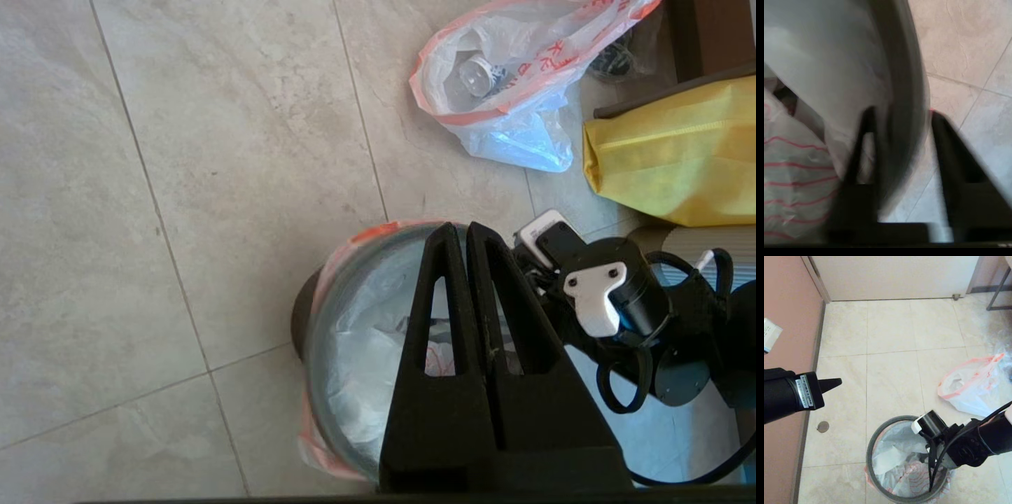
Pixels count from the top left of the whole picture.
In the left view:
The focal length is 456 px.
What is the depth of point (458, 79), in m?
0.720
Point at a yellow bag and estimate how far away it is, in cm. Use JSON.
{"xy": [711, 155], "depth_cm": 76.0}
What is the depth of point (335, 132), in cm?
69.0
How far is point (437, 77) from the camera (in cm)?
70.7
